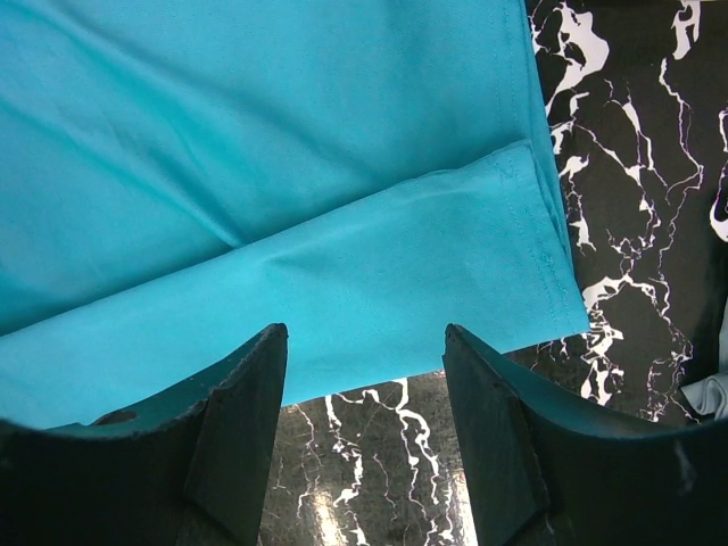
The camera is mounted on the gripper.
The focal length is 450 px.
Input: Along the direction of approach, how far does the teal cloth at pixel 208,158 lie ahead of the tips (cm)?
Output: 14.0 centimeters
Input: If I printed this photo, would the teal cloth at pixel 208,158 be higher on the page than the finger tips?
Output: yep
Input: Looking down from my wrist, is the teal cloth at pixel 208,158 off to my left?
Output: yep
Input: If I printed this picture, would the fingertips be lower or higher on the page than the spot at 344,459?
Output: higher
